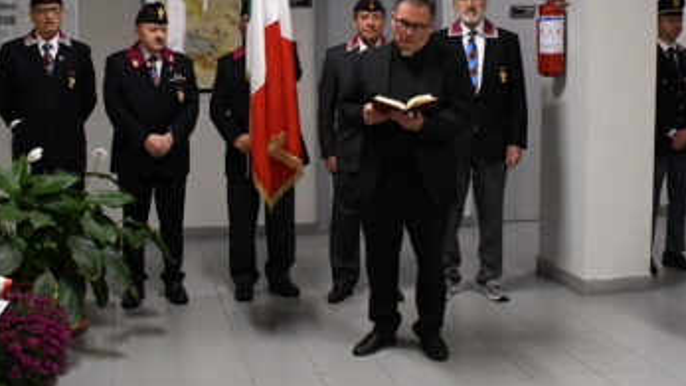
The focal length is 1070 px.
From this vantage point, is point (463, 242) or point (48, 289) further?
point (463, 242)

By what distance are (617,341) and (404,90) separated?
1.52 metres

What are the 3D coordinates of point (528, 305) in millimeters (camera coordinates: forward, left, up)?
(5483, -953, -576)

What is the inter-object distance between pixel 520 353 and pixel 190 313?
169 cm

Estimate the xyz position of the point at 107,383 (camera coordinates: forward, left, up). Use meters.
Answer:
(4.34, 0.93, -0.75)

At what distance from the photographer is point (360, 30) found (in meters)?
5.42

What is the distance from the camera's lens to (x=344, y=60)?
5331 mm

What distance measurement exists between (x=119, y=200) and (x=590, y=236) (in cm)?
249

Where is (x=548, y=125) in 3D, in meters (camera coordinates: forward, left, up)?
(6.00, -1.16, 0.38)

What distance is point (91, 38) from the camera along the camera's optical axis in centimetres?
716

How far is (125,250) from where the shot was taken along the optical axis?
566 centimetres

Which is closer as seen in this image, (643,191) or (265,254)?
(643,191)

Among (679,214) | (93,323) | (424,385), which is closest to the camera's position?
(424,385)

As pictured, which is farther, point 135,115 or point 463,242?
point 463,242

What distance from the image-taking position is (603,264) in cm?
573

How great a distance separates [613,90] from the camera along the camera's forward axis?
5.60 m

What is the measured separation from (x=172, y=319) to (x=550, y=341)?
1.82 m

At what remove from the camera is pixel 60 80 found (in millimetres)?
5467

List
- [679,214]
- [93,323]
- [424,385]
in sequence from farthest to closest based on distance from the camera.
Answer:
[679,214] → [93,323] → [424,385]

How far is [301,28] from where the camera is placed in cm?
736

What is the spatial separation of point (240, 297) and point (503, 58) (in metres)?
1.87

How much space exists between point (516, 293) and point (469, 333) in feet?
2.73

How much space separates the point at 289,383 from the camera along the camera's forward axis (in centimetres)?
431
